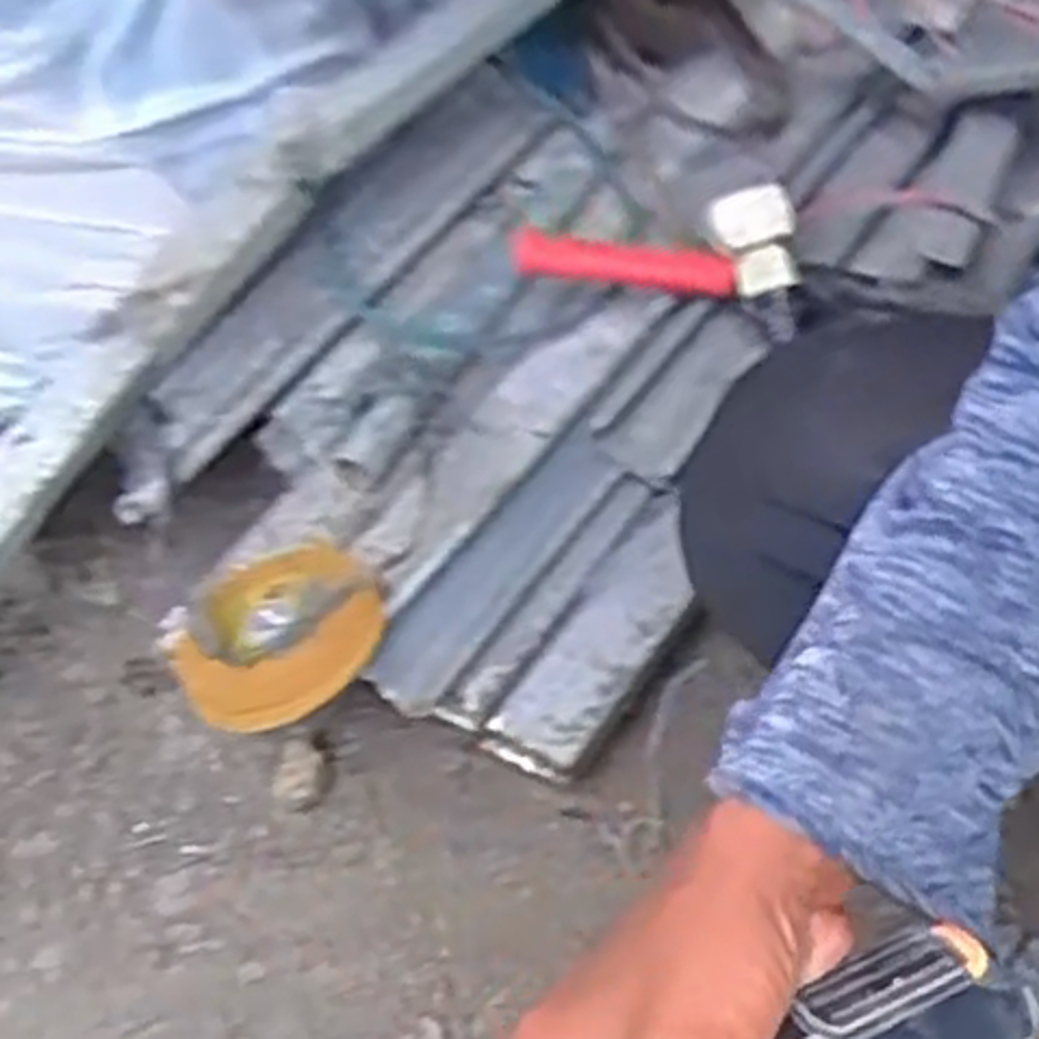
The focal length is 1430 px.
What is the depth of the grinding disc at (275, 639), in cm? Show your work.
Edges: (181, 689), (383, 587)
Real size ≈ 11.7 cm
Apparent size = sqrt((383 - 181)^2 + (689 - 587)^2) = 226 px
Depth = focal length * real size / apparent size = 1430 * 11.7 / 226 = 74.0 cm
